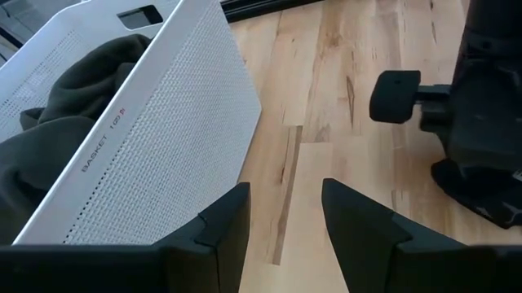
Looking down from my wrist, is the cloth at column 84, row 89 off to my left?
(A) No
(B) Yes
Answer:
(B)
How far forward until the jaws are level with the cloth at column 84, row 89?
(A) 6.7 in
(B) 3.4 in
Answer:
(A)
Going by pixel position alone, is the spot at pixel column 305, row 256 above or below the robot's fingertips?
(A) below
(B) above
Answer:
(A)
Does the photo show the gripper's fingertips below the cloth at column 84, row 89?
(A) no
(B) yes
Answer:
(B)
